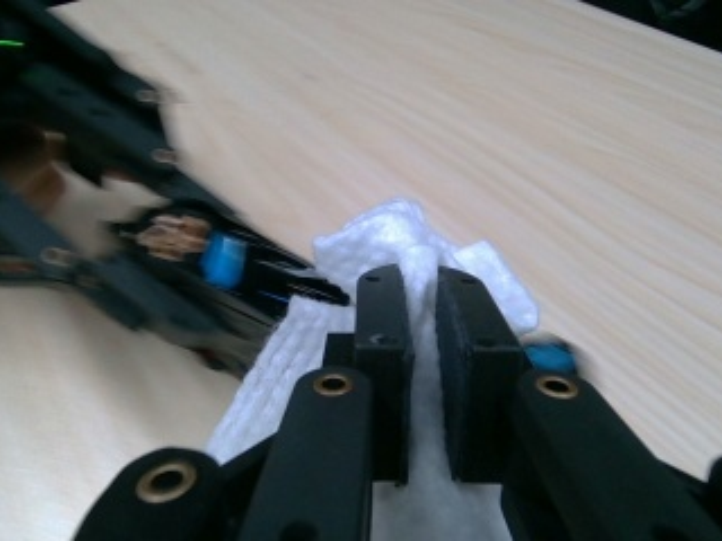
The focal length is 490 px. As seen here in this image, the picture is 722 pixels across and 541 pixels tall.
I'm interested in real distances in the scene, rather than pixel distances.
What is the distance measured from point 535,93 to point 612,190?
0.098 meters

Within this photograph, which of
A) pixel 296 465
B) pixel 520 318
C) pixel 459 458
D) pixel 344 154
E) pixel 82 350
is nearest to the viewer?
pixel 296 465

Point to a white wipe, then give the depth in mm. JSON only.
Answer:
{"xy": [386, 244], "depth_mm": 93}

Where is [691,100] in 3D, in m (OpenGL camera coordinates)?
(0.212, 0.110, -0.310)

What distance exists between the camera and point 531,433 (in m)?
0.061

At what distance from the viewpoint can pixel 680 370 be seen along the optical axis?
0.185 m

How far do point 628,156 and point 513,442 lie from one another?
255mm

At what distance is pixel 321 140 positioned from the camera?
0.281 meters

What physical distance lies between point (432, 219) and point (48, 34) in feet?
0.540

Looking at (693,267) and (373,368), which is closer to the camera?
(373,368)

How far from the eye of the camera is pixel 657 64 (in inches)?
13.42

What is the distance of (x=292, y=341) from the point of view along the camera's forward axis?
11.4 centimetres

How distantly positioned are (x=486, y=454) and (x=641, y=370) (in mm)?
142

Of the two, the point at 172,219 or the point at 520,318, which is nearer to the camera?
the point at 520,318

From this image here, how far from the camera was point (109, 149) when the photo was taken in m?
0.157

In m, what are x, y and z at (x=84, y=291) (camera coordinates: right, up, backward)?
(-0.080, -0.006, -0.142)

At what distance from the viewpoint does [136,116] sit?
0.163 metres

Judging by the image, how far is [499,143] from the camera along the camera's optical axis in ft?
0.918
